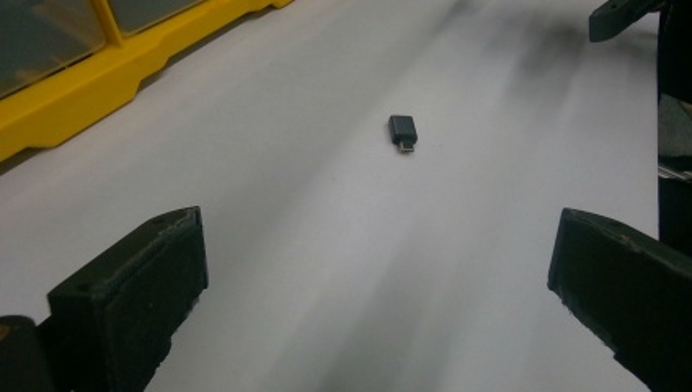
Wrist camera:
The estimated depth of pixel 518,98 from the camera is 0.26m.
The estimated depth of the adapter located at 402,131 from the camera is 0.21m.
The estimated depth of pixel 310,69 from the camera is 0.25m.
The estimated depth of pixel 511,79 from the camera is 0.27m.
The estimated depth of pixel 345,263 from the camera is 0.17m.
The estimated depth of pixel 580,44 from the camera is 0.32m.
